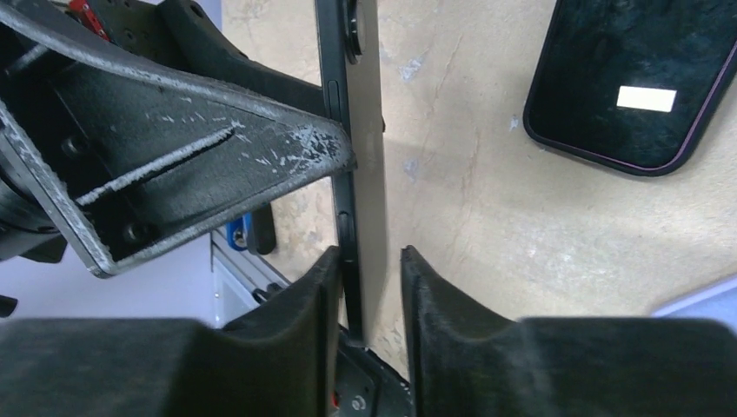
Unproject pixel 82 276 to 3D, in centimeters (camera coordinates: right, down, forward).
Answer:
(-38.9, 8.2, 49.5)

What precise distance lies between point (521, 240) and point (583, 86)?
3.56 inches

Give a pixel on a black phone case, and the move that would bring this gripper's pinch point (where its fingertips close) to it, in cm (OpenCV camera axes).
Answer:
(608, 78), offset (10.6, -7.6, 1.8)

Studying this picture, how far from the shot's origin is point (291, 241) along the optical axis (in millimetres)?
428

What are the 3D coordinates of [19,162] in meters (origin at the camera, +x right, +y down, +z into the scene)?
(-0.098, -0.014, 0.103)

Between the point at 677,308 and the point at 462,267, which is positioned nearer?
the point at 677,308

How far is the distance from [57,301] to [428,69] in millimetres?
544

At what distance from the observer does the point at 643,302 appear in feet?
0.60

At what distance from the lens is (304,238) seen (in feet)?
1.34

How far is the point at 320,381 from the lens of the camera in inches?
3.33

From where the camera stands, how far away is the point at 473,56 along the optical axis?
226 millimetres

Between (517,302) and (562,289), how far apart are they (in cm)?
3.1

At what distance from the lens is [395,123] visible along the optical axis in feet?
0.93

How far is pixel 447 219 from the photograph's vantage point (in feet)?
0.86

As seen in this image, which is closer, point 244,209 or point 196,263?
point 244,209

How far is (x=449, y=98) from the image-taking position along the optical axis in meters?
0.24

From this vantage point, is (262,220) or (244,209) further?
(262,220)

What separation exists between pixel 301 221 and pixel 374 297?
0.27 metres
